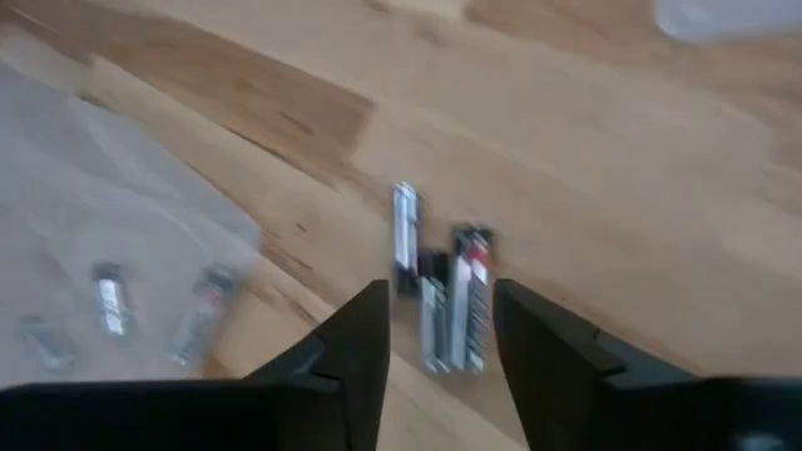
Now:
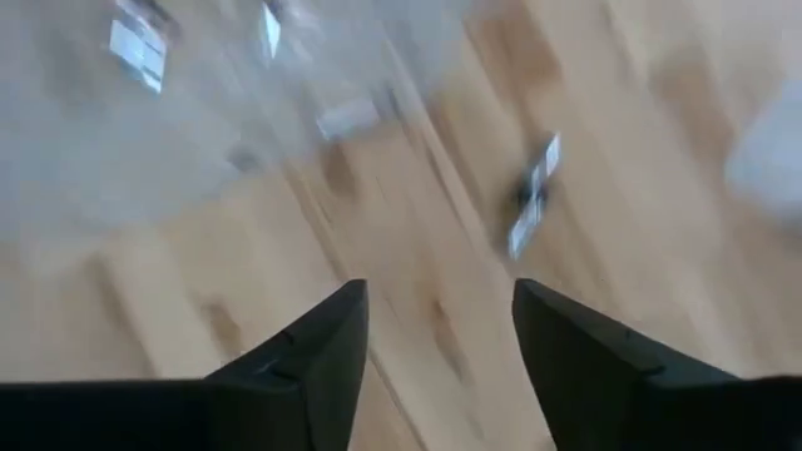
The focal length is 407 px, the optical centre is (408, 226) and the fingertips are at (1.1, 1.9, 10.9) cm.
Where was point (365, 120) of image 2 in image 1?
[212, 318]
